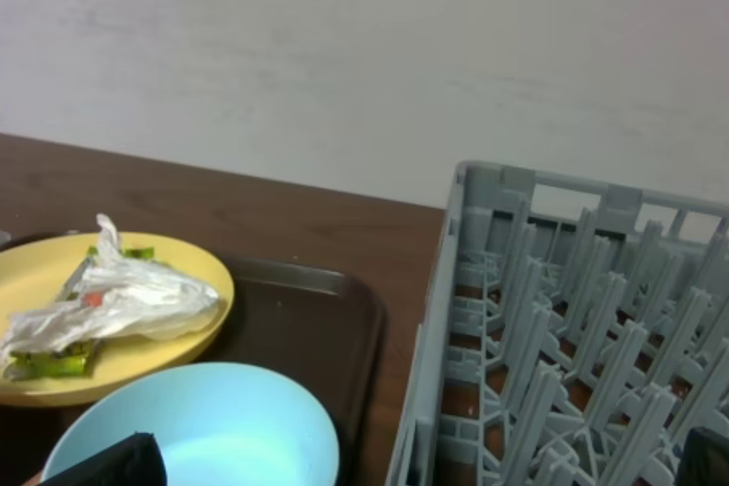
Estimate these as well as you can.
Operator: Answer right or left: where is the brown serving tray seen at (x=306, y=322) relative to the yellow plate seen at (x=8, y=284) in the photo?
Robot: right
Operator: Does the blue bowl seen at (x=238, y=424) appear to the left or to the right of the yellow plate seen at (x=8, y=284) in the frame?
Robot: right
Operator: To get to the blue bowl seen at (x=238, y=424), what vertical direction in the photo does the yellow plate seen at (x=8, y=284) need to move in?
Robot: down
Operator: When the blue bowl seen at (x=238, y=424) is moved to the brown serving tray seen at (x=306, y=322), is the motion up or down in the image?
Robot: up
